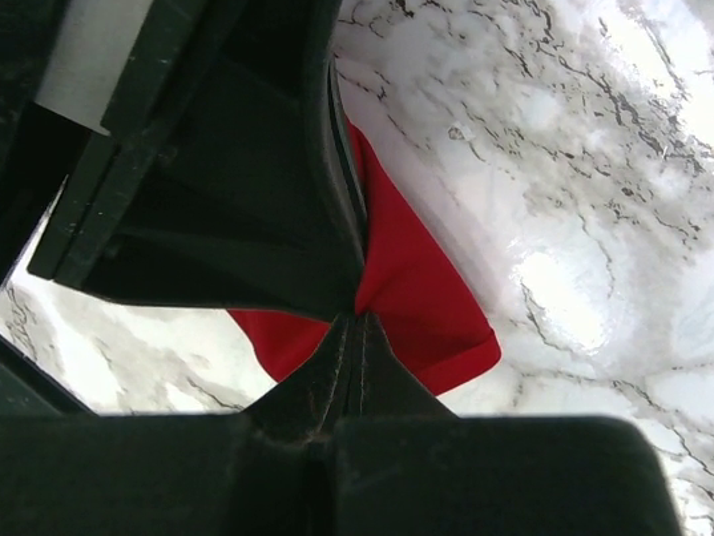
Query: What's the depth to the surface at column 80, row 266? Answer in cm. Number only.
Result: 10.4
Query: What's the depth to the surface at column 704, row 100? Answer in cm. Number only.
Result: 12.8
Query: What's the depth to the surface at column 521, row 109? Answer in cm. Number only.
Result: 14.2
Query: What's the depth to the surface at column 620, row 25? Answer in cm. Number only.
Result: 12.6
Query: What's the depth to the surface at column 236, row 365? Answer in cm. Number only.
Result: 21.5
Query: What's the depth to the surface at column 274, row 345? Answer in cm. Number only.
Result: 17.8
